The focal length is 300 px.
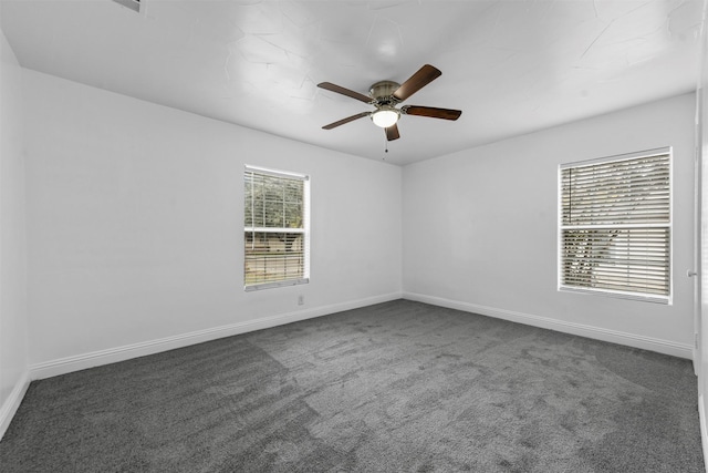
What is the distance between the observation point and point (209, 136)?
137 inches

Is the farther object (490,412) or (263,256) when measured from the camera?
(263,256)

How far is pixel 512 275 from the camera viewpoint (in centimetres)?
424

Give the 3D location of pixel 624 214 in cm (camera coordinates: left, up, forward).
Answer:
(-301, 25, 337)

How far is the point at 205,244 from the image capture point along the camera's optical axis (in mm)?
3475

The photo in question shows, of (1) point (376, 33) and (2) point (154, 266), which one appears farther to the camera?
(2) point (154, 266)

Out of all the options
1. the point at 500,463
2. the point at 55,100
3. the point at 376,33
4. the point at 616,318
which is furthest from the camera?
the point at 616,318

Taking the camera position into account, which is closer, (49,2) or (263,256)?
(49,2)

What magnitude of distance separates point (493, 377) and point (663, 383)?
4.32 feet

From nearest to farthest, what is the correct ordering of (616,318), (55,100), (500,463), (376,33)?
(500,463) → (376,33) → (55,100) → (616,318)

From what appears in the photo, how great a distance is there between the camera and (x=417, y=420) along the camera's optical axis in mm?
1978

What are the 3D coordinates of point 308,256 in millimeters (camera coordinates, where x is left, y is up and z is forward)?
(676, -293, 4449)

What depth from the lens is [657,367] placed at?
2.74 meters

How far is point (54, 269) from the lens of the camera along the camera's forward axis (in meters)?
2.61

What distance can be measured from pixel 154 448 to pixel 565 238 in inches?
177

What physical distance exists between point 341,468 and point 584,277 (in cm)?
362

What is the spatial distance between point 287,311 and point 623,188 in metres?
4.32

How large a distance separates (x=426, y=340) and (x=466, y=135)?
107 inches

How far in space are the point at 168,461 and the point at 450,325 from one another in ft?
10.9

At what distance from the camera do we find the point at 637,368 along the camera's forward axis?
2729mm

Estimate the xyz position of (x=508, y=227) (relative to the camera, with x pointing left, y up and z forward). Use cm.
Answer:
(-219, 13, 429)

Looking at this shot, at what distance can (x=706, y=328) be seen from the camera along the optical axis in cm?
167

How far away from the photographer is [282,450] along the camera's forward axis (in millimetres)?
1701
